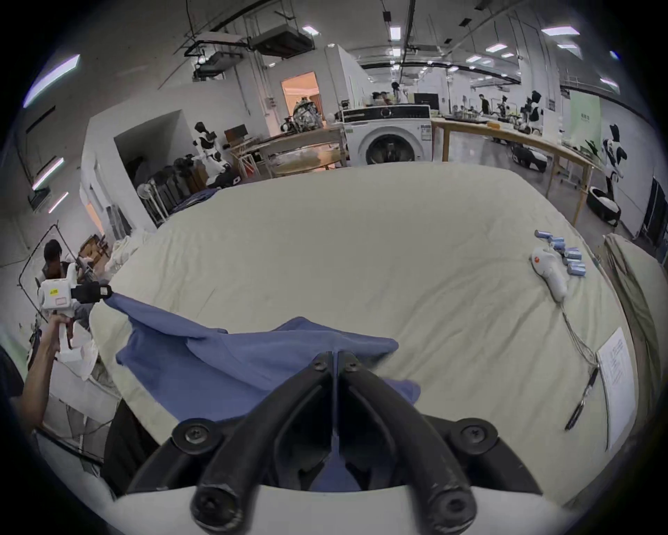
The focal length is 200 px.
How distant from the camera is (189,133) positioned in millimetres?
3170

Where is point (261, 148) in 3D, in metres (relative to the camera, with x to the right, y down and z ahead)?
(-0.619, -1.018, 1.428)

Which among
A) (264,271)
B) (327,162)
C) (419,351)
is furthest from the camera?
(327,162)

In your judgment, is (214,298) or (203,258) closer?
(214,298)

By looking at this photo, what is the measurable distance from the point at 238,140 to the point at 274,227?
17.584 feet

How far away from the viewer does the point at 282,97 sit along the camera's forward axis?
4.470 meters

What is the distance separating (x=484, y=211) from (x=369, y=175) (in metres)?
0.461

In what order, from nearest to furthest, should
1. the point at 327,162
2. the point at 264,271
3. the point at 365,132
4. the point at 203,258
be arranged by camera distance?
the point at 264,271 → the point at 203,258 → the point at 365,132 → the point at 327,162

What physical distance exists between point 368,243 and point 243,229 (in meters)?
0.421

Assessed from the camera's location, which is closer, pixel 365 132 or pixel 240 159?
pixel 365 132

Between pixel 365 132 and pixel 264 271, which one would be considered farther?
pixel 365 132

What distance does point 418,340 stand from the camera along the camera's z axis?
25.2 cm

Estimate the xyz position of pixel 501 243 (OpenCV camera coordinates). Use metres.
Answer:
(0.376, -0.054, 0.337)

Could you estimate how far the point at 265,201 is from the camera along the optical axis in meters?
0.744

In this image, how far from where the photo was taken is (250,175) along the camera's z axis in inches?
152.20

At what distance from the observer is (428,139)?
103.5 centimetres

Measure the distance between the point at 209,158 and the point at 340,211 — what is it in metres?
3.943

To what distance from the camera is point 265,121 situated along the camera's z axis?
4526mm

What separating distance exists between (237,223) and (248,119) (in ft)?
20.337

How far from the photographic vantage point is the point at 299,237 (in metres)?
0.492

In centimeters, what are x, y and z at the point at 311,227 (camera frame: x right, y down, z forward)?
(-5.9, -10.7, 51.5)

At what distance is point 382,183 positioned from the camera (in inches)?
25.41

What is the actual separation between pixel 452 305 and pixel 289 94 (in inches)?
276.09
